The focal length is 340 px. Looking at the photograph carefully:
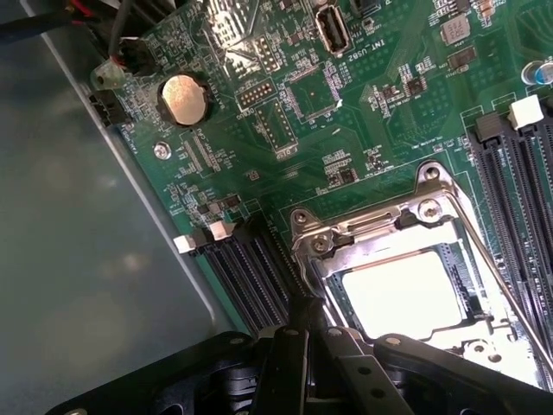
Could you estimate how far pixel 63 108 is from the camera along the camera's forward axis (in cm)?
13.8

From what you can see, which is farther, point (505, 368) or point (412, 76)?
point (505, 368)

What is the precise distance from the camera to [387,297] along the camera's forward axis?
0.482ft

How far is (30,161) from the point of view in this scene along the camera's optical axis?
11.9 cm

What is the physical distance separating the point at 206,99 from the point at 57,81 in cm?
6.3

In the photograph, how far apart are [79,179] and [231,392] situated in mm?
99

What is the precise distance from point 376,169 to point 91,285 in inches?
4.60

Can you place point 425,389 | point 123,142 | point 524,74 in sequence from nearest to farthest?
point 425,389
point 524,74
point 123,142

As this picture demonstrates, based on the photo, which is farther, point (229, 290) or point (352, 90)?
point (229, 290)

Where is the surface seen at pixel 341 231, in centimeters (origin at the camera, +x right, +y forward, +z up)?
(2.7, 14.2, -0.8)

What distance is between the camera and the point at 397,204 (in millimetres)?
133

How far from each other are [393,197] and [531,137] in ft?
0.161

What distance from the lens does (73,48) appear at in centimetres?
14.6

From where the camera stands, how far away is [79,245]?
0.126 m

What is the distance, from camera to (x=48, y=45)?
0.140 m

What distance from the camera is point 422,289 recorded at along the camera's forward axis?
0.141 metres

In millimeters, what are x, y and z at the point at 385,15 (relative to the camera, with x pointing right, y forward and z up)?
(37, 113, 66)
